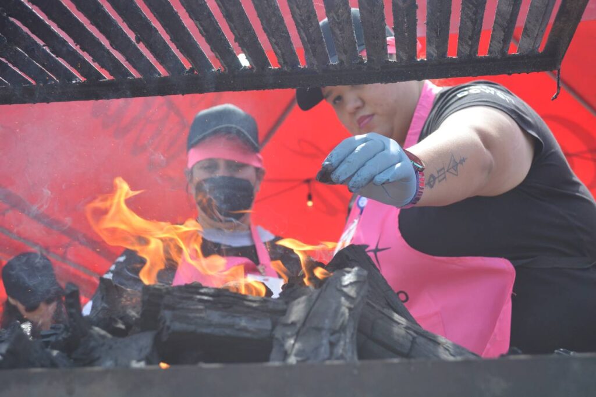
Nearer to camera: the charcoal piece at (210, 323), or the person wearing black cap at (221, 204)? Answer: The charcoal piece.
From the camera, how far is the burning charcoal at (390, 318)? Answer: Roughly 1.24 meters.
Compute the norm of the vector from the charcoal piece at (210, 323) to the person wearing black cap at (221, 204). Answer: Roughly 1.27 meters.
